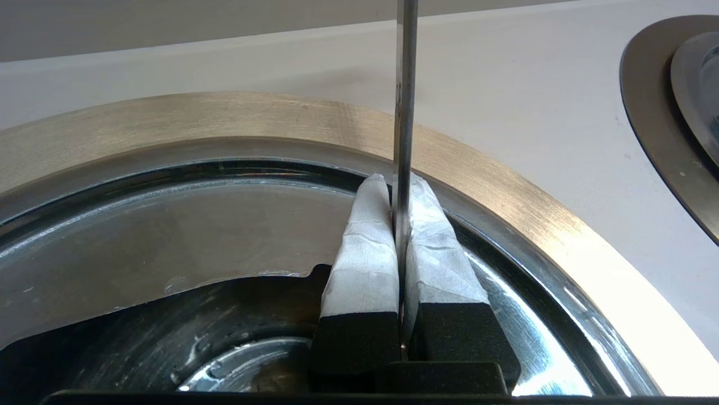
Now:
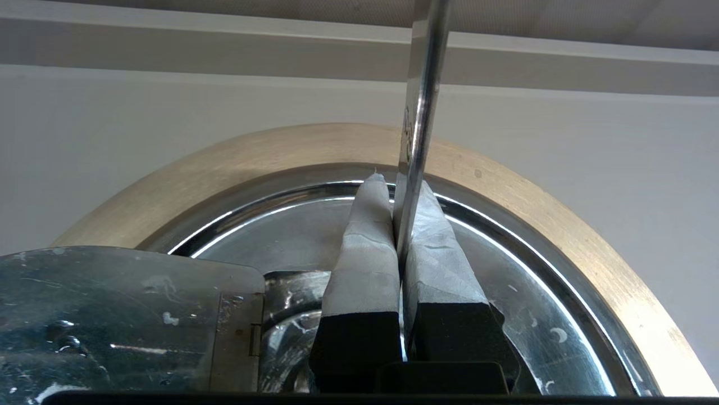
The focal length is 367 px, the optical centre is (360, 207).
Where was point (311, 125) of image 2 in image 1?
[85, 109]
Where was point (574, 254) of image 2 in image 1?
[473, 190]
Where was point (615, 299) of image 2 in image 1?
[534, 230]
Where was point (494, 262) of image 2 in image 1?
hidden
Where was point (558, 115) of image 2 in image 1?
[422, 43]
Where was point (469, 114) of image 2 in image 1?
[317, 60]
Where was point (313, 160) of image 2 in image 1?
[88, 154]
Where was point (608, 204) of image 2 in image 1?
[499, 126]
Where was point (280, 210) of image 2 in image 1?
[30, 238]
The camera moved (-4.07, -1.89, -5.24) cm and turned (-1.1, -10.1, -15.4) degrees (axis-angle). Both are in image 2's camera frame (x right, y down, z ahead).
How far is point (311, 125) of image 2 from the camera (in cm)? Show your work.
Match in image 1: (85, 109)
Lens distortion: small
With the camera's turn undone = (85, 109) rotated by (1.1, 10.1, 15.4) degrees = (205, 56)
Parallax in x = 205 - 311 = -106 px
Pixels from centre = 205 - 360 = -155 px
Depth = (focal length * move right - pixels from centre * move ahead) / parallax = (367 * (-4.07) - (-155) * (-5.24)) / (-106) = (-1493.69 - 812.2) / (-106) = -2305.89 / (-106) = 21.8 cm
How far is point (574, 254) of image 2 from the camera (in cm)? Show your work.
Match in image 1: (473, 190)
Lens distortion: small
With the camera's turn undone = (473, 190) rotated by (1.1, 10.1, 15.4) degrees = (549, 224)
Parallax in y = 224 - 254 = -30 px
Pixels from centre = 224 - 207 = 17 px
Depth = (focal length * move down - pixels from centre * move ahead) / parallax = (367 * (-1.89) - 17 * (-5.24)) / (-30) = (-693.63 - (-89.08)) / (-30) = -604.55 / (-30) = 20.2 cm
